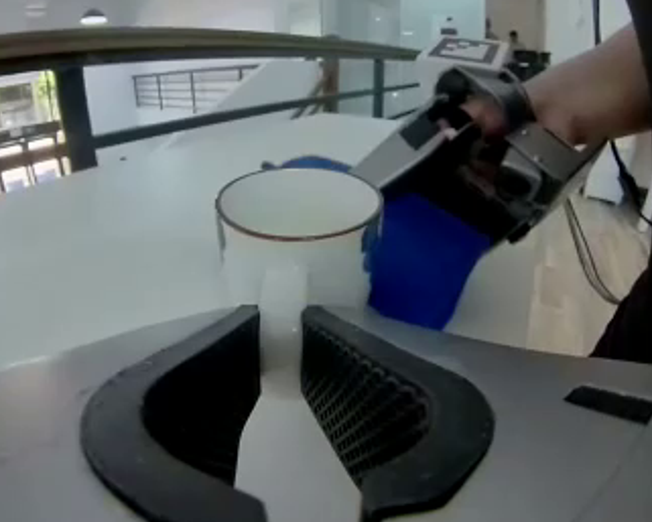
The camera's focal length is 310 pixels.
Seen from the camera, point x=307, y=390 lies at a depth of 11.6 centimetres.
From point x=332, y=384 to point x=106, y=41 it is 69.4 centimetres.
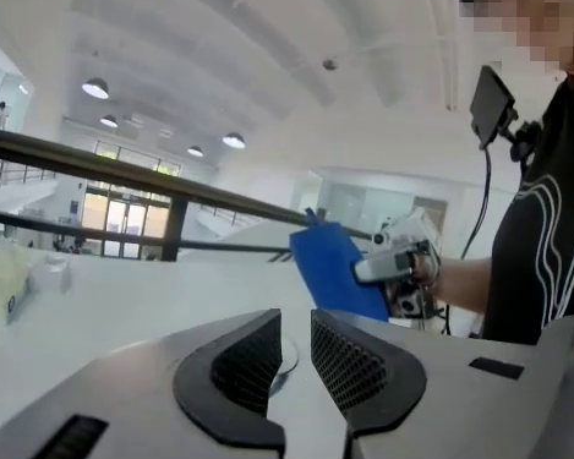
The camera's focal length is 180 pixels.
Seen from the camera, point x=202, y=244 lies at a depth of 74.7 centimetres.
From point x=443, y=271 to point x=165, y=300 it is 53.0 centimetres.
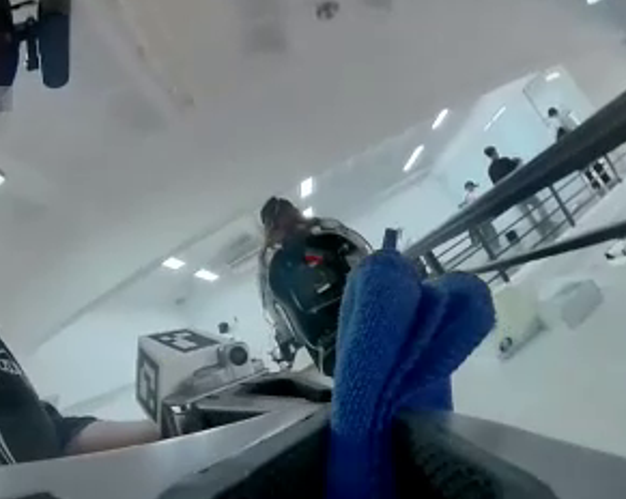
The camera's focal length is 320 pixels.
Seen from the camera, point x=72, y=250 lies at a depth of 335.8 centimetres.
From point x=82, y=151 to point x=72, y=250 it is 109.6 centimetres.
